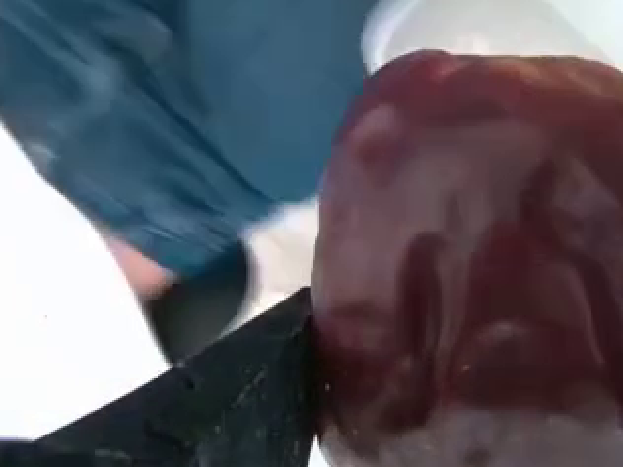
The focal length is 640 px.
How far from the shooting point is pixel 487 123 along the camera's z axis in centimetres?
7.8

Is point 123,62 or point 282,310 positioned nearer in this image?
point 282,310

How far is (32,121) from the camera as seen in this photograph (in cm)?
51.0

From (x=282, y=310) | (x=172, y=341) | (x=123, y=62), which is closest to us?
(x=282, y=310)

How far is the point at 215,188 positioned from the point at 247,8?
0.491 feet

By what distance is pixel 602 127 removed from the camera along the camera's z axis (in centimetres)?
7.7

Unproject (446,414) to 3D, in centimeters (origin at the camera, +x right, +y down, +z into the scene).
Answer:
(1.8, 2.4, 8.5)

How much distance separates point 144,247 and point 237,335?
1.591 ft

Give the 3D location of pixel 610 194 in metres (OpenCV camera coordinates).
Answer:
(0.038, -0.005, 0.076)

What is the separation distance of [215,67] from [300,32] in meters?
0.089

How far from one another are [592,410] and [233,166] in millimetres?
465

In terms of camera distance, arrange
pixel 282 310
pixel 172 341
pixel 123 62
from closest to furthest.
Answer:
pixel 282 310
pixel 123 62
pixel 172 341

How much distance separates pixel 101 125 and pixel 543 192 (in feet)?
1.554

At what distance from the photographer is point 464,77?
82 millimetres

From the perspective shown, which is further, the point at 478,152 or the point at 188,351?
the point at 188,351

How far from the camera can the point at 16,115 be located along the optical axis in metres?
0.511

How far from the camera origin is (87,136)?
1.669 ft

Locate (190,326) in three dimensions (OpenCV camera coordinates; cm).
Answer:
(-10.4, 8.2, 60.1)

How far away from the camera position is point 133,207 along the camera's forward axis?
529mm

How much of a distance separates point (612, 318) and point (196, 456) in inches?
2.07

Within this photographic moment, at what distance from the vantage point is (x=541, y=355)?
0.260 ft

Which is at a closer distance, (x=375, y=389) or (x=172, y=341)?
(x=375, y=389)

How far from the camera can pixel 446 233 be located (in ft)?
0.264
